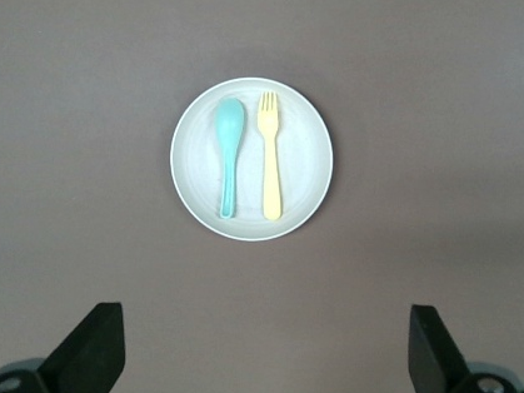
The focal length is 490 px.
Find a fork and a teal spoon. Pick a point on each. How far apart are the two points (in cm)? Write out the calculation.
Fork: at (267, 109), depth ~ 59.8 cm
Teal spoon: at (231, 110), depth ~ 59.5 cm
Difference across the image ~ 4.3 cm
Depth difference = 59.8 - 59.5 = 0.3 cm
Total distance = sqrt(difference across the image**2 + depth difference**2) = sqrt(4.3**2 + 0.3**2) = 4.3 cm
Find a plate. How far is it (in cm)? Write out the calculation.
Pixel: (303, 138)
Edges: (170, 159), (332, 159)
Size in pixels = 332 - 170 = 162 px
Real size ~ 20.1 cm
Distance = focal length * real size / size in pixels = 490 * 20.1 / 162 = 60.8 cm
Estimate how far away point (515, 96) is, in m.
0.59
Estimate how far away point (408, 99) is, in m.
0.60
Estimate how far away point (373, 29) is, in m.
0.60
